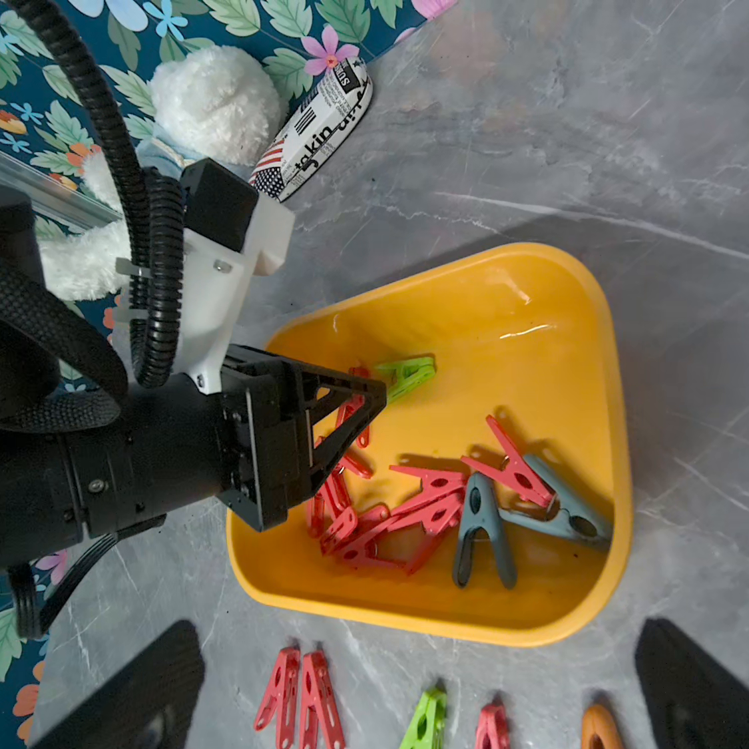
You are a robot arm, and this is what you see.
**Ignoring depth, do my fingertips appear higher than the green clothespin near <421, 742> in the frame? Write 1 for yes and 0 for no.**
1

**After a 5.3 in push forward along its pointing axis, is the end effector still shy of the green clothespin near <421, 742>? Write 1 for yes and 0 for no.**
0

